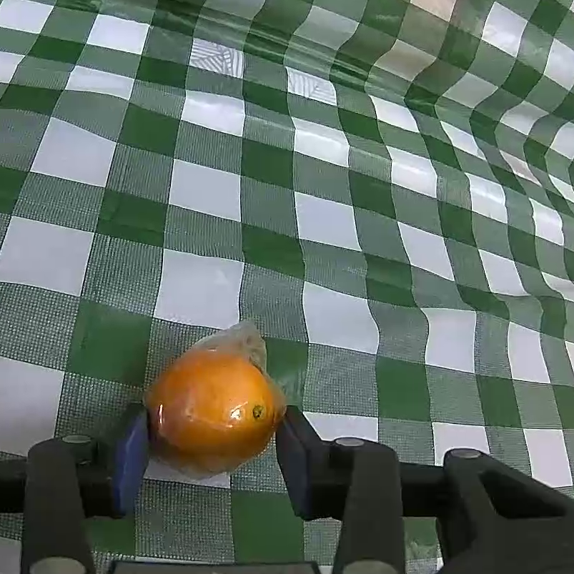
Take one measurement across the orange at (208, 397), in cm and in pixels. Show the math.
Real size ≈ 3.7 cm
Endpoints: (189, 348), (235, 468)
Size in pixels = √((235 − 189)² + (468 − 348)²) = 129 px
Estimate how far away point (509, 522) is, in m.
0.07
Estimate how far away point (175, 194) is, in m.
0.23
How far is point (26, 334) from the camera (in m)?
0.17
